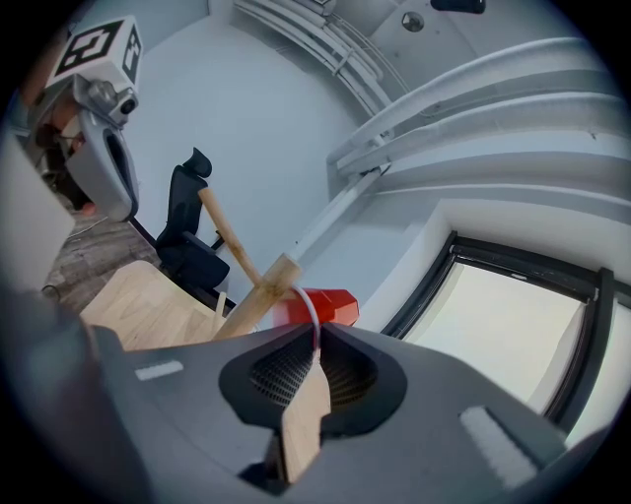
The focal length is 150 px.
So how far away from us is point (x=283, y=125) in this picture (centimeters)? 132.3 cm
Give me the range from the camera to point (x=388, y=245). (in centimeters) 76.8 cm
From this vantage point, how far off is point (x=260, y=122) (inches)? 48.8 in
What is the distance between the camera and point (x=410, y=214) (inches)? 31.7 in
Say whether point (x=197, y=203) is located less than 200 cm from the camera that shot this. Yep
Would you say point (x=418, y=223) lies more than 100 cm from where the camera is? Nope
